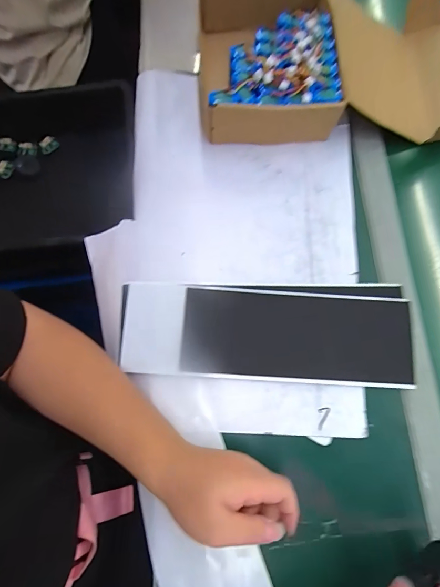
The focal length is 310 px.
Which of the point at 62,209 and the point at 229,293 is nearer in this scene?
the point at 229,293

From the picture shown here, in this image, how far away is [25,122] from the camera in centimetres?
54.6

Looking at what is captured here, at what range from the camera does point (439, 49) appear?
469 mm

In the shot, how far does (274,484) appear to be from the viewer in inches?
11.22

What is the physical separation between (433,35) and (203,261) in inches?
19.69

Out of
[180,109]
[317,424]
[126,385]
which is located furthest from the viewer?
[180,109]

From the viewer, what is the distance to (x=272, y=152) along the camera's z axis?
1.440ft

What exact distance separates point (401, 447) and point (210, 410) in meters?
0.221

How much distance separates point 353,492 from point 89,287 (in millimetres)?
530

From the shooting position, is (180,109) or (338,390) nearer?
(338,390)

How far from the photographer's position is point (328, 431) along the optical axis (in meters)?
0.358

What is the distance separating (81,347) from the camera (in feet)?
1.101

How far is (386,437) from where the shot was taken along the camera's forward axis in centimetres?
35.7

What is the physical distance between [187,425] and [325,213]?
0.320 m

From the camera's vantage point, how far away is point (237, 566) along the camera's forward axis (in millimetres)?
329

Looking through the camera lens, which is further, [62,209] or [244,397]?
[62,209]

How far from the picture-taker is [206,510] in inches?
10.49

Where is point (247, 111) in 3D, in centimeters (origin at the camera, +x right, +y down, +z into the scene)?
(3.3, -22.0, 37.8)

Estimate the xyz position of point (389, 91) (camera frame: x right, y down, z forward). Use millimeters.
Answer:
(232, -277, 427)

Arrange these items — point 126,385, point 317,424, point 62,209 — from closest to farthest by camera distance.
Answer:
point 126,385 < point 317,424 < point 62,209

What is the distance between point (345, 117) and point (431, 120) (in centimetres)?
13.6

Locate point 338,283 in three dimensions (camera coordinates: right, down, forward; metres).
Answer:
(0.150, -0.013, 0.395)

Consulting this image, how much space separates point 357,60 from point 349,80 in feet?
0.137
